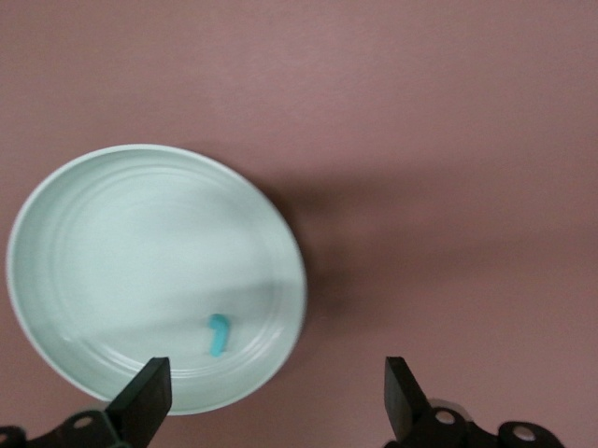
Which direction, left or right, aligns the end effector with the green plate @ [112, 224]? Left.
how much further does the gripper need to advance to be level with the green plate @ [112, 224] 9.2 centimeters more.
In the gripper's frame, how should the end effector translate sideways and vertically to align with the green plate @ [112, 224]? The gripper should go 12.2 centimeters left and 5.7 centimeters up.
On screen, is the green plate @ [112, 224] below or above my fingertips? In the picture, the green plate @ [112, 224] is above the fingertips.
